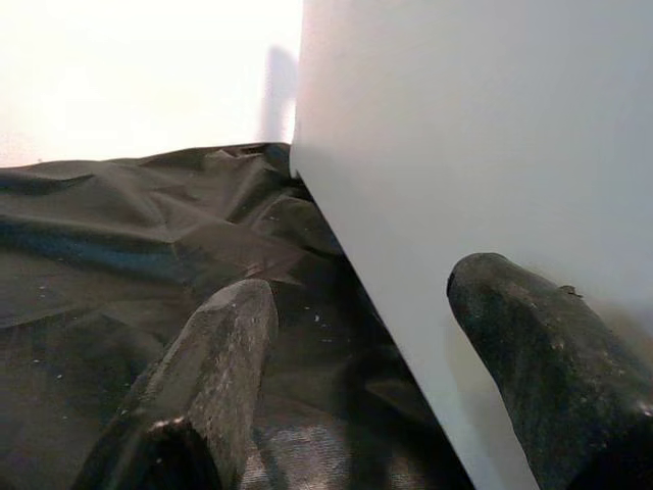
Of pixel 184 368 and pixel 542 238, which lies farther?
pixel 542 238

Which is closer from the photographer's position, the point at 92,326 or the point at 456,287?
the point at 456,287

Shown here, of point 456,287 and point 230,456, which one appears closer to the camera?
point 230,456

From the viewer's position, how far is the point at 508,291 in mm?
78

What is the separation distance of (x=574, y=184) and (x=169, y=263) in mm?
291

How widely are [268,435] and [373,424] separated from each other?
50 mm

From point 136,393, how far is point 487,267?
71 millimetres

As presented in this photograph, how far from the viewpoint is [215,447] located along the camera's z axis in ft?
0.21

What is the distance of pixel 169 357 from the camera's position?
0.07 metres

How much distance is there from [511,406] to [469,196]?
0.268ft

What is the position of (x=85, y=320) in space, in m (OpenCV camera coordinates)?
(-0.151, 0.047, 0.254)

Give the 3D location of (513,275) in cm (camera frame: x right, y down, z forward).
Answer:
(3.6, 0.6, 8.3)

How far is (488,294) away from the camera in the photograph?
84 mm

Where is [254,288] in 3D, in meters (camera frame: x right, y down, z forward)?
(-0.017, 0.010, 0.093)

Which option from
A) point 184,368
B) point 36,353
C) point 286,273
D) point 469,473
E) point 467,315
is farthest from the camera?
point 286,273

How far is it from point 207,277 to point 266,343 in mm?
228

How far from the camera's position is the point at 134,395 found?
6.2 centimetres

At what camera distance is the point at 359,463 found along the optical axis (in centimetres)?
17.8

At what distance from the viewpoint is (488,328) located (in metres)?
0.09

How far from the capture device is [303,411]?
19.9 centimetres

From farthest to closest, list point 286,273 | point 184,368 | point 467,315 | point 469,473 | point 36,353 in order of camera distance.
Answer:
point 286,273 → point 36,353 → point 469,473 → point 467,315 → point 184,368

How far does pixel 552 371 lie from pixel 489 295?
0.83 inches

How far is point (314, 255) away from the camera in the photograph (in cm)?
35.7
